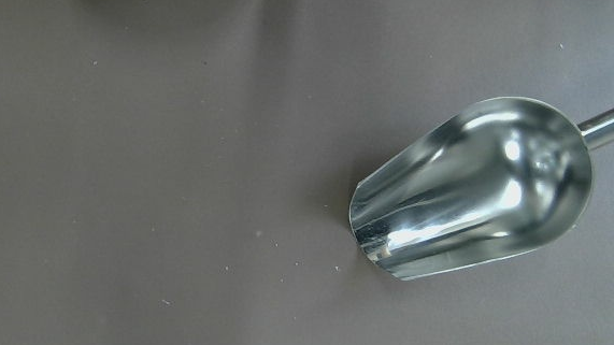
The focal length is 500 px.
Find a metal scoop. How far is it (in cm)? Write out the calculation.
Position in the image: (475, 190)
Opposite edges: (350, 212), (589, 158)
Apparent size = sqrt((589 - 350)^2 + (212 - 158)^2) = 245 px
True size ≈ 15.3 cm
Depth = focal length * true size / apparent size = 500 * 15.3 / 245 = 31.2 cm
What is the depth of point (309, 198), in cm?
34.6
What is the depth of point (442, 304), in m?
0.34
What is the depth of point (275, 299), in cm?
34.0
